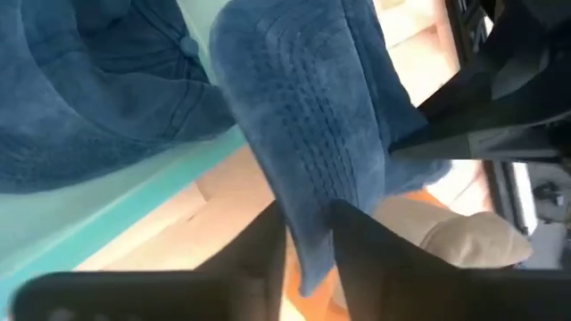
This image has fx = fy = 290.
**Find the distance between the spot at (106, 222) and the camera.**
22.1 centimetres

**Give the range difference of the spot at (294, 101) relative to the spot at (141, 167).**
-13.8 centimetres

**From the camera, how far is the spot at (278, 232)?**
8.2 centimetres

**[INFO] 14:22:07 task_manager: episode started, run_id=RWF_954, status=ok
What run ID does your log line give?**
RWF_954

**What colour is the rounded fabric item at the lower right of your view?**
It is beige.

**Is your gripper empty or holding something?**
Holding something

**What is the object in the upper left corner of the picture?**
It is a blue cap.

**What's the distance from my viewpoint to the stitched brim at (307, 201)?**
9.6 centimetres

